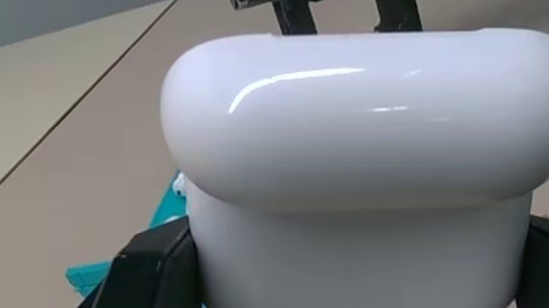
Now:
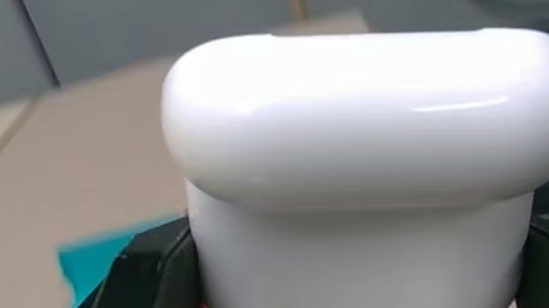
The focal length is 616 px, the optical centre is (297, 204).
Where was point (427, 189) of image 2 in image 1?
moved
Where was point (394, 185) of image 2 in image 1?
moved
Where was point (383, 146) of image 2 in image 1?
moved
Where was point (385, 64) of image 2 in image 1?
moved
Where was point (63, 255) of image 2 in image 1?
hidden
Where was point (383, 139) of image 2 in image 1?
moved
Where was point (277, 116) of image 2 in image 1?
moved
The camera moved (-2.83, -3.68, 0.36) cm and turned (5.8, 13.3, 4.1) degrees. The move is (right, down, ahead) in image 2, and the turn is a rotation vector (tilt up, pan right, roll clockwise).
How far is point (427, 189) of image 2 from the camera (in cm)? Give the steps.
In image 1: it moved, so can't triangulate
Estimated depth ~ 7.3 cm
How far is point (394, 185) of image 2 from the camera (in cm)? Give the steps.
In image 1: it moved, so can't triangulate
Estimated depth ~ 7.2 cm
